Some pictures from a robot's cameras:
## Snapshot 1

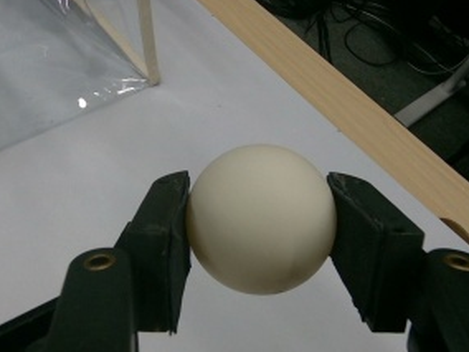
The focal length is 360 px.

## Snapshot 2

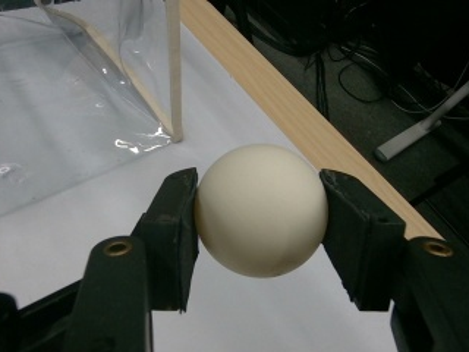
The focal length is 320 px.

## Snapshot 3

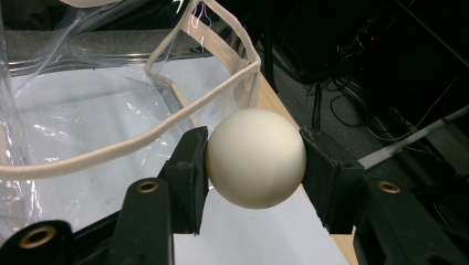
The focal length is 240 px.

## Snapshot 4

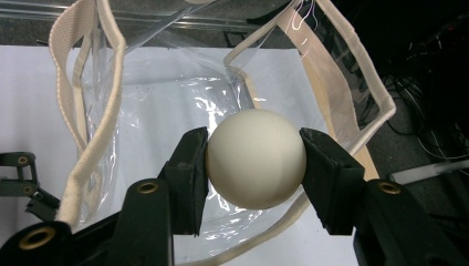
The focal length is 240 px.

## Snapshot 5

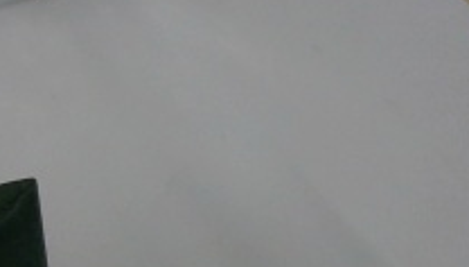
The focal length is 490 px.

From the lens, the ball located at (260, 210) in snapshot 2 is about 8.1 centimetres away.
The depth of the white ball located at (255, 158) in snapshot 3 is 8.1 centimetres.
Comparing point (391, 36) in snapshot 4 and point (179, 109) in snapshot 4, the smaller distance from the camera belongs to point (179, 109) in snapshot 4.
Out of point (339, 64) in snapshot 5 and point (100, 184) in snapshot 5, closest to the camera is point (100, 184) in snapshot 5.
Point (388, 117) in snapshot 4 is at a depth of 16.9 centimetres.
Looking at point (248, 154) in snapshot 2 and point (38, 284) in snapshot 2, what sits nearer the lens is point (248, 154) in snapshot 2.
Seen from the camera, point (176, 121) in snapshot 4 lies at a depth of 33.7 centimetres.
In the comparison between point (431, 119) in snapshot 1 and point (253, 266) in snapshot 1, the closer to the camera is point (253, 266) in snapshot 1.
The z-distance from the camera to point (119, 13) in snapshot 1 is 30.8 centimetres.
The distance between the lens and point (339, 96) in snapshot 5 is 28.9 centimetres.
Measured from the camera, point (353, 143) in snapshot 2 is 134.9 centimetres away.
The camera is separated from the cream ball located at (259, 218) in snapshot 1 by 8.0 centimetres.
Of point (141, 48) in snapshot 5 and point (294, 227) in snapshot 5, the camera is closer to point (294, 227) in snapshot 5.
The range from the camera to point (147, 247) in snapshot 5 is 21.4 centimetres.
